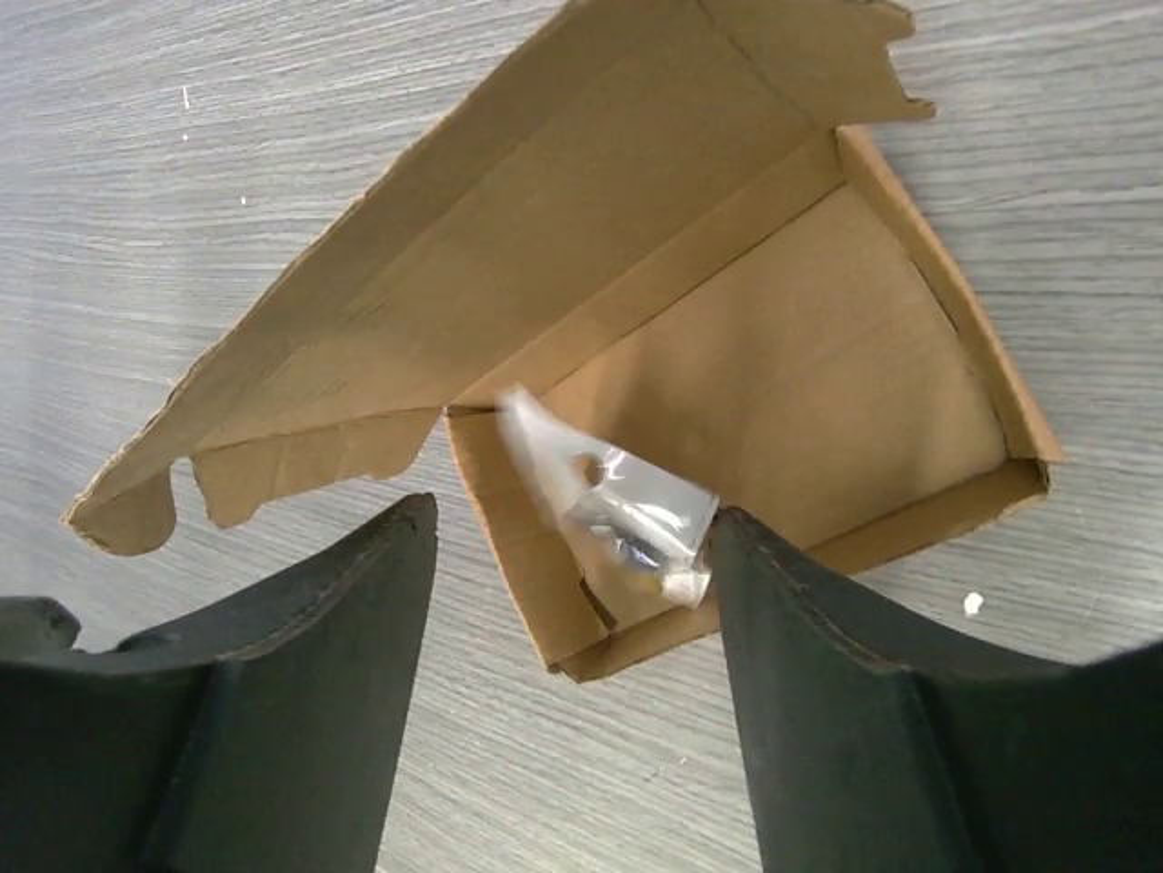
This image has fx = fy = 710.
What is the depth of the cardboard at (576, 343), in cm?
14.3
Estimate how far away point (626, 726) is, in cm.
21.3
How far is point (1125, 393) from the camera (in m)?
0.14
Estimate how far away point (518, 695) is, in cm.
23.5
